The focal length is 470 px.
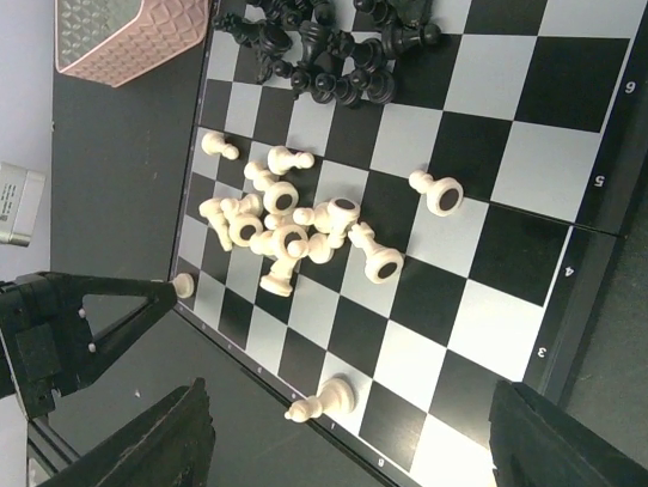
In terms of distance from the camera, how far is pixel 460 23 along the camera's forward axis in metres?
0.19

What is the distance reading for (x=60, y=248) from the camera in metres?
0.57

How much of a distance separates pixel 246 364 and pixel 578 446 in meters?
0.25

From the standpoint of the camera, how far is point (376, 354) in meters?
0.22

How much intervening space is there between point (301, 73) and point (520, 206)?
121 millimetres

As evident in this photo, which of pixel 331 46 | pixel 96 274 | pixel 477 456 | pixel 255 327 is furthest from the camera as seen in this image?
pixel 96 274

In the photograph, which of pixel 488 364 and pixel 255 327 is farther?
pixel 255 327

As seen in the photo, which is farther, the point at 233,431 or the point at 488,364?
the point at 233,431

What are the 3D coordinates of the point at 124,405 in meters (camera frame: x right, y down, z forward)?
(-0.190, 0.154, 0.449)

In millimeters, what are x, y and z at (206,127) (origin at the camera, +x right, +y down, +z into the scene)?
(-80, -79, 323)

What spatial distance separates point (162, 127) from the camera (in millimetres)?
396

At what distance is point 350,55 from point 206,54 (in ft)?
0.51

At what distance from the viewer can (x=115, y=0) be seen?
0.45 m

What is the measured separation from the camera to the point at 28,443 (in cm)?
65.5

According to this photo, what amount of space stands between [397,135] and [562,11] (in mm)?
79

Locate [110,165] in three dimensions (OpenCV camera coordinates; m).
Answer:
(-0.212, -0.077, 0.469)

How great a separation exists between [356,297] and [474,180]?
0.08 m

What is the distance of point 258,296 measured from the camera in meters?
0.28

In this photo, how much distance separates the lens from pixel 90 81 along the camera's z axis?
50.8 centimetres

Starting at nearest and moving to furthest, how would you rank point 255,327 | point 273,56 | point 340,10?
point 340,10 < point 273,56 < point 255,327

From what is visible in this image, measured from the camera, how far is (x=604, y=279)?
15.9cm

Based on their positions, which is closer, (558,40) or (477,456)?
(558,40)

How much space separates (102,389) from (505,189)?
0.46 metres
